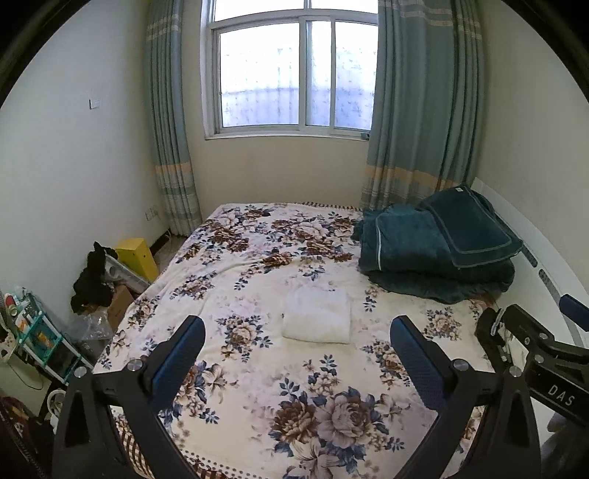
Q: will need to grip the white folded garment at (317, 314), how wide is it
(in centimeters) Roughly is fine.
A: I'd put it at 24 centimeters.
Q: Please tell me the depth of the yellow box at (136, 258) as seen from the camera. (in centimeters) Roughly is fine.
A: Close to 135 centimeters.
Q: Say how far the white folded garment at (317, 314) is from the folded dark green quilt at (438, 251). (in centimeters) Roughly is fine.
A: About 53 centimeters apart.
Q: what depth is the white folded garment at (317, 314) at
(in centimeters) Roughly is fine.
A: About 76 centimeters from the camera.
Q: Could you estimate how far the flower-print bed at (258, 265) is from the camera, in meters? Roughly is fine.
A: I'd estimate 1.00 meters.
